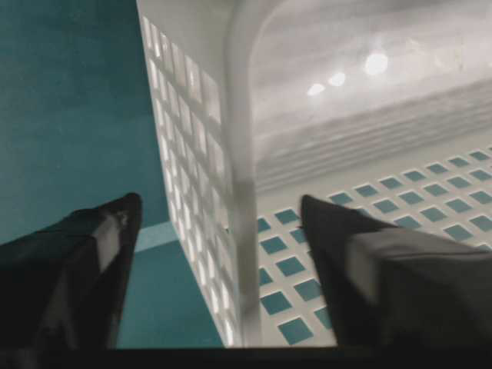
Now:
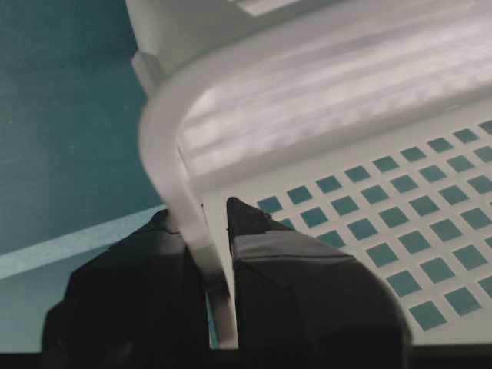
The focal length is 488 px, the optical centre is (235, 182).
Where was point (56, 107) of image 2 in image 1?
[92, 113]
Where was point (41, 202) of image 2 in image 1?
[63, 207]
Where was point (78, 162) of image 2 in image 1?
[105, 169]
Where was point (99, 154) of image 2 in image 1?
[127, 163]
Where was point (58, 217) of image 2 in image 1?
hidden
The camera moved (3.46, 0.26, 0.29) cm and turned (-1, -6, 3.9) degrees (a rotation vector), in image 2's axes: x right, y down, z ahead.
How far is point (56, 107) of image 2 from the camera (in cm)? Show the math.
Same point in image 1: (92, 113)
Lens distortion: small
Without the rotation = (92, 113) rotated by (1, 6, -3.9) degrees = (141, 114)
Shift in x = 141 − 56 = 85 px
Pixels from centre = 141 − 235 = -94 px
Depth = (focal length × move right − pixels from centre × move ahead) / shift = (488 × 3.46 − (-94) × 0.29) / 85 = (1688.48 − (-27.26)) / 85 = 1715.74 / 85 = 20.2 cm
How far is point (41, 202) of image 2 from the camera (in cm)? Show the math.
Same point in image 1: (63, 207)
Lens distortion: small
Without the rotation = (63, 207) rotated by (1, 6, -3.9) degrees = (120, 207)
Shift in x = 120 − 41 = 79 px
Pixels from centre = 120 − 235 = -115 px
Depth = (focal length × move right − pixels from centre × move ahead) / shift = (488 × 3.46 − (-115) × 0.29) / 79 = (1688.48 − (-33.35)) / 79 = 1721.83 / 79 = 21.8 cm
